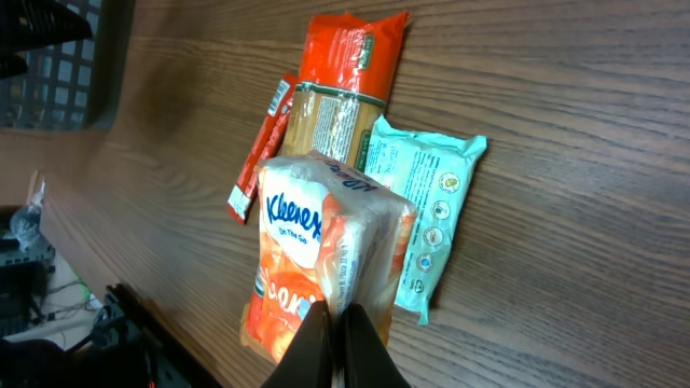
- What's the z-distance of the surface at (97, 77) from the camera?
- 505 millimeters
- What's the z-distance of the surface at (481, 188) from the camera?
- 229 millimeters
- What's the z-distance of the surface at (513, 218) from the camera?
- 218 millimeters
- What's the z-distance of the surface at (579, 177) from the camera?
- 198 millimeters
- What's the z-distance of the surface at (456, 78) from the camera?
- 240 millimeters
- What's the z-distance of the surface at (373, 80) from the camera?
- 250 millimeters
